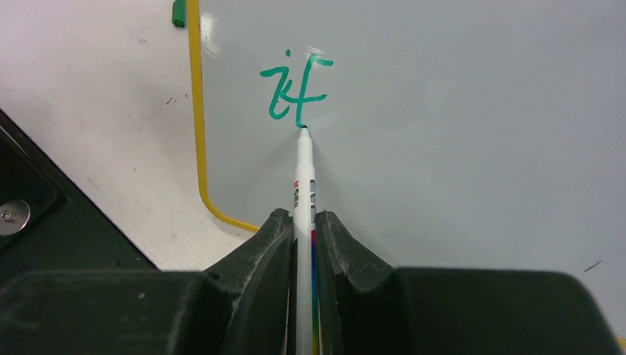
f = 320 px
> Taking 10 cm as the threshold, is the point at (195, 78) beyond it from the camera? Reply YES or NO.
YES.
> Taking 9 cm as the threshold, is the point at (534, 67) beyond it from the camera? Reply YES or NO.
YES.
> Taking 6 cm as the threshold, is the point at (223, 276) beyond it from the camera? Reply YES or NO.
YES.
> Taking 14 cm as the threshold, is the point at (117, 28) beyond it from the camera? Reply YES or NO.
YES.
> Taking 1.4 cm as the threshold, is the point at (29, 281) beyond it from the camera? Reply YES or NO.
YES.
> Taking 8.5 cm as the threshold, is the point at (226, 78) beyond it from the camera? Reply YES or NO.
YES.
